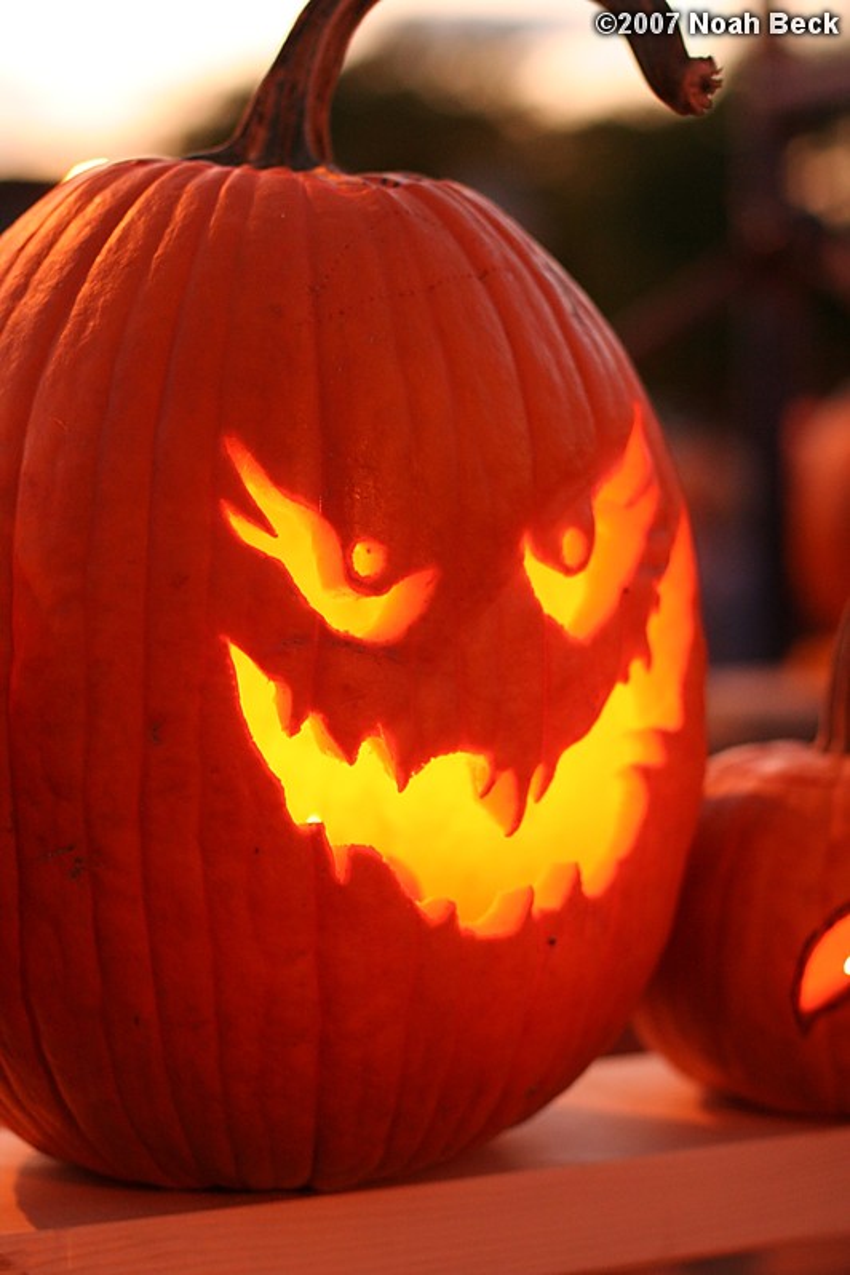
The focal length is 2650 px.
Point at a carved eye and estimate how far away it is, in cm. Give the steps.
Location: (603, 547)
Edges: (561, 627), (641, 419)
Apparent span = √((641 - 561)² + (627 - 419)²) = 223 px
True span ≈ 7.5 cm
Distance from the camera = focal length · true span / apparent span = 2650 · 7.5 / 223 = 89.1 cm
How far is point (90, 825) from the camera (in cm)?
83.3
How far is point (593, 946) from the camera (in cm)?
88.7
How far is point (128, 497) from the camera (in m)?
0.835
